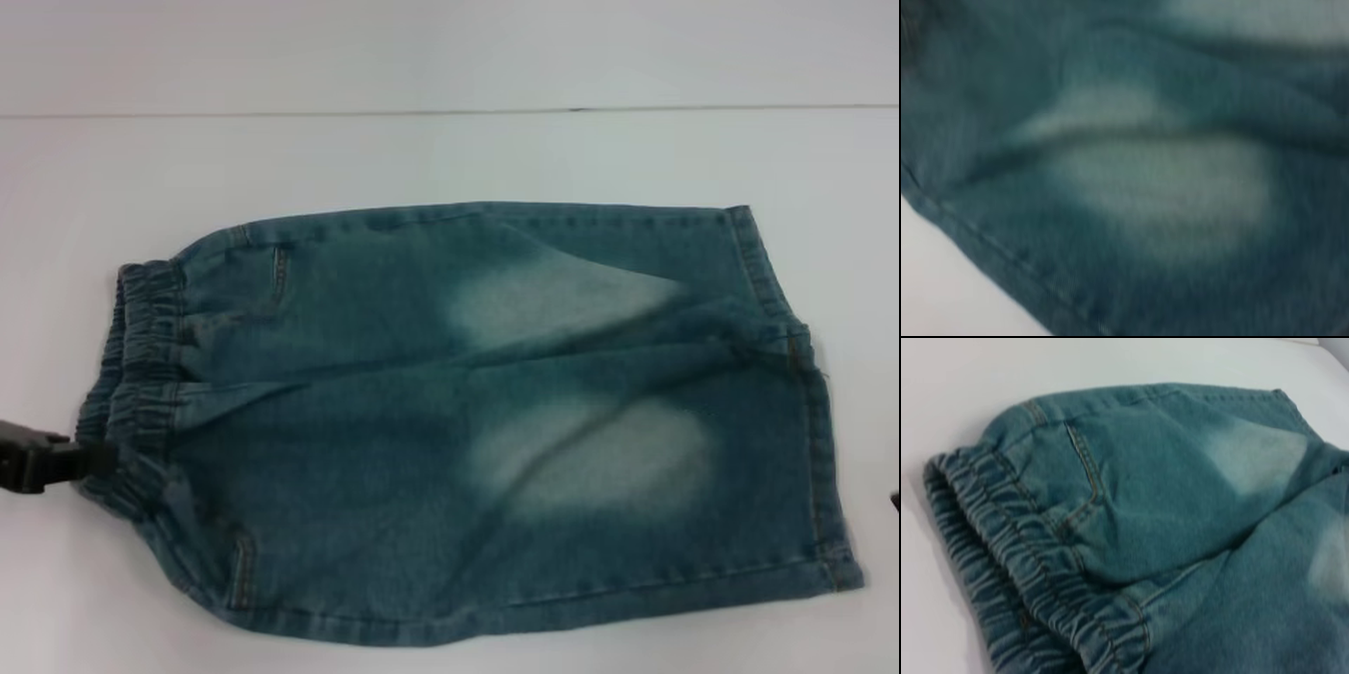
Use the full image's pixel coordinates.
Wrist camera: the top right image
distance camera the spot at column 1013, row 104
(Unit: centimetres) Tell me briefly.
=> Approximately 42.0 cm.
Where along the depth axis is the shorts located at column 1022, row 276, counting from the camera in centimetres? Tell me briefly.
=> 34.5 cm, roughly.
What is the distance between the spot at column 1238, row 313 and the shorts located at column 1022, row 276, measured point to point in centimetres? Tell me briefly.
=> I'd say 13.1 cm.
Camera distance of the spot at column 1239, row 269 in centimetres? Tell me briefly.
=> Roughly 29.1 cm from the viewpoint.
Could you estimate how far the spot at column 928, row 172 is from the camera in centimetres? Tell me briefly.
=> It's roughly 42.4 cm from the lens.
depth of the spot at column 1126, row 246
(Unit: centimetres) Tell me briefly.
=> Close to 32.5 cm.
need distance the spot at column 1165, row 299 to the spot at column 1126, row 246
(Unit: centimetres) Tell me briefly.
=> The distance is about 4.0 cm.
How far does the camera sit from the spot at column 1238, row 313 in centimetres? Tell me briefly.
=> Somewhere near 28.2 cm.
